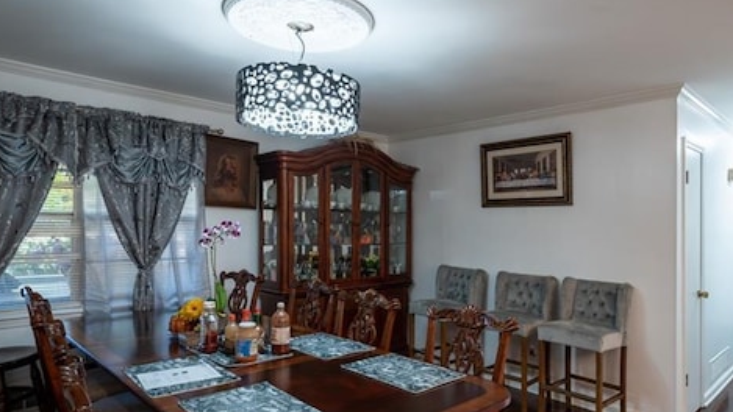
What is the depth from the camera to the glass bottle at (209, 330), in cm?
227.5
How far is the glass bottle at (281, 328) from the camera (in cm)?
223.6
